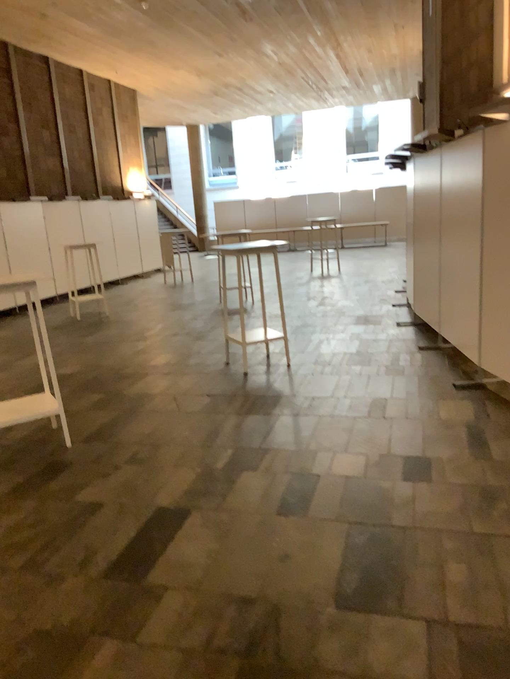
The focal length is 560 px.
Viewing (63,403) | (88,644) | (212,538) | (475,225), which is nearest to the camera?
(88,644)

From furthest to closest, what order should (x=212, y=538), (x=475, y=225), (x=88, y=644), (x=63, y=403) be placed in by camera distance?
(x=63, y=403) → (x=475, y=225) → (x=212, y=538) → (x=88, y=644)

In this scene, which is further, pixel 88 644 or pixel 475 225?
pixel 475 225

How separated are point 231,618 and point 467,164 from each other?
381 centimetres

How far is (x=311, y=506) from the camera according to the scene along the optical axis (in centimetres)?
292

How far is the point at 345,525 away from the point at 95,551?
119 cm

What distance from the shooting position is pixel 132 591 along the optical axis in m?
2.35

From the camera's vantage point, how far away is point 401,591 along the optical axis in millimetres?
2225

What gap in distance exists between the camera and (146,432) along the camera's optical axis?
4.11 m

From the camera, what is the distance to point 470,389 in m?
4.45

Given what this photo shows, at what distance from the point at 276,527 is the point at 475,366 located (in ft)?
8.59

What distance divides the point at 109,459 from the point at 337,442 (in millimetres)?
1500

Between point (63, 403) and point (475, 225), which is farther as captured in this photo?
point (63, 403)

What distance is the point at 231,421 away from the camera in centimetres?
420

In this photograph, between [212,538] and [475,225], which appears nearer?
[212,538]

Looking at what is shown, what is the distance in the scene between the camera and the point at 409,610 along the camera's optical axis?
2117 millimetres

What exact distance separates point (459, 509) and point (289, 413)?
1673 mm

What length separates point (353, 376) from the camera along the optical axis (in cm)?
495

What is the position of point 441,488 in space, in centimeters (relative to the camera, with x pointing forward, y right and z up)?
(301, 100, -83)

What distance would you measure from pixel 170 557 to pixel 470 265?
10.8 ft

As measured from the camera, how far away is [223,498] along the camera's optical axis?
10.1 feet

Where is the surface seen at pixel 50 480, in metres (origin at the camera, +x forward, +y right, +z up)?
(3.47, -1.25, -0.91)

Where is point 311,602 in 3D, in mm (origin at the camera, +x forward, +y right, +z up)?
(2197, 222, -1052)
